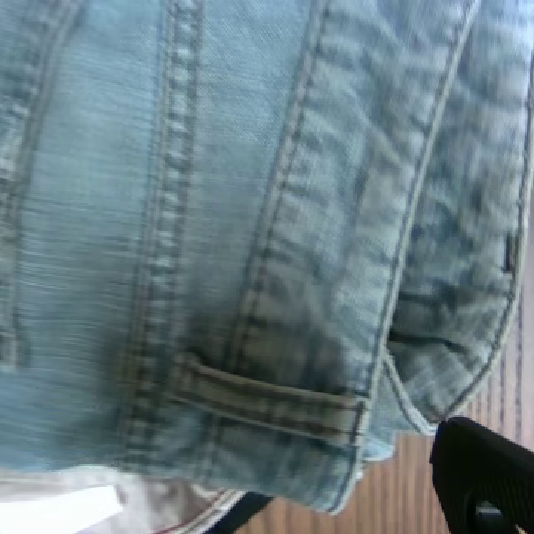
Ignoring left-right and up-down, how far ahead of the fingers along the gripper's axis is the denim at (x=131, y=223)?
6.3 centimeters
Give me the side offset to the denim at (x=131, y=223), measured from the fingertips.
2.3 centimeters to the left
